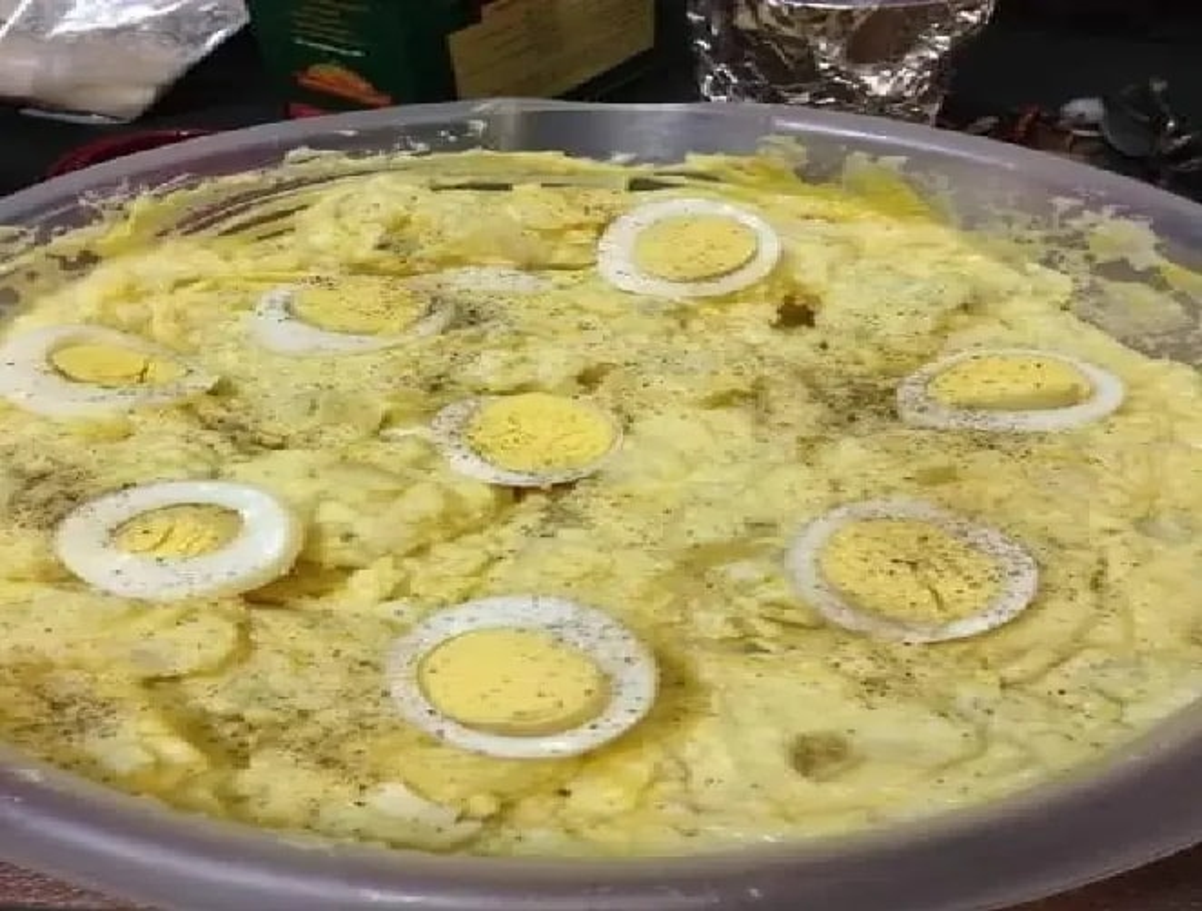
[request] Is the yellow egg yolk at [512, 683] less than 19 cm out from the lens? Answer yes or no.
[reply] No.
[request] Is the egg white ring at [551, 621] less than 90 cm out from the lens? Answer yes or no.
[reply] Yes.
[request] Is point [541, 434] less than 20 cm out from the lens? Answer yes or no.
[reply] No.
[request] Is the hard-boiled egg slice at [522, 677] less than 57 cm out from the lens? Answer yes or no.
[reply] Yes.
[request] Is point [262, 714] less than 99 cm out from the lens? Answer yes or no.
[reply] Yes.
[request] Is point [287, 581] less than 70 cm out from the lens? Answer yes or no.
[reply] Yes.
